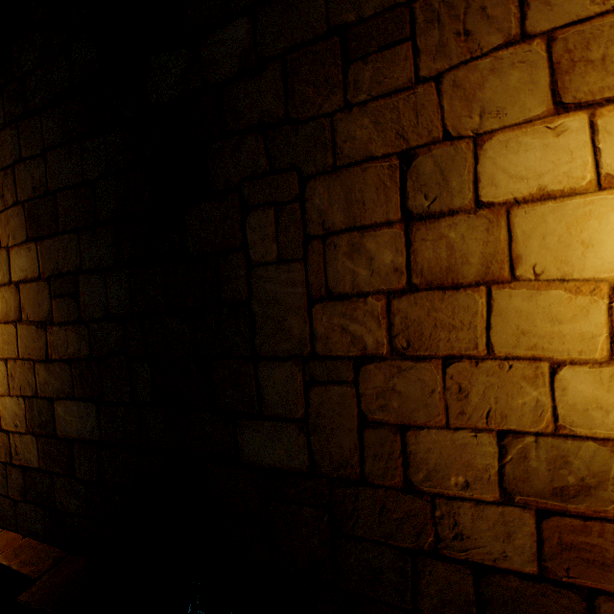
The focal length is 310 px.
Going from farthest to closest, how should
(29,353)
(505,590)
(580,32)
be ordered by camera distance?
(29,353), (505,590), (580,32)

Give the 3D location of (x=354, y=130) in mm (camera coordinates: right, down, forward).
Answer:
(243, -901, 1571)

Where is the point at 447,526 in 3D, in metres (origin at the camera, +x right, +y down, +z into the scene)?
(0.69, 1.07, 1.50)

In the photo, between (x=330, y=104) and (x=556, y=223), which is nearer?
(x=556, y=223)

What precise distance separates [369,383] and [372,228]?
794 millimetres

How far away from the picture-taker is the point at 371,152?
1.54 metres

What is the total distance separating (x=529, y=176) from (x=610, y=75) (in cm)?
43

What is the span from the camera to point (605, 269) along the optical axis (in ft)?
4.03

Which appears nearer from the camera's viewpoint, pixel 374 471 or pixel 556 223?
pixel 556 223

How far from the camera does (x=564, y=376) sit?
129 centimetres

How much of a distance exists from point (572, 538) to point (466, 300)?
110 cm

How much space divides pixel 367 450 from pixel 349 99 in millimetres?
1829

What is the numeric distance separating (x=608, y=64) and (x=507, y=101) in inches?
13.4

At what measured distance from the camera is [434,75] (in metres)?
1.42

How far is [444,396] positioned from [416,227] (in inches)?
32.3

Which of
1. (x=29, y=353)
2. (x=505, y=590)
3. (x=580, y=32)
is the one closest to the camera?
(x=580, y=32)

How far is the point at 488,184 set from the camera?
1.36 metres

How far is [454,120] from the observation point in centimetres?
140

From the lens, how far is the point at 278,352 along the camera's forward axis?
1789mm

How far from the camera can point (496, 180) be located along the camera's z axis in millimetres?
1351

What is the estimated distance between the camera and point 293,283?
174 cm

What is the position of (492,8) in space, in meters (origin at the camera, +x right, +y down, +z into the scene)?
(0.80, -1.29, 1.33)
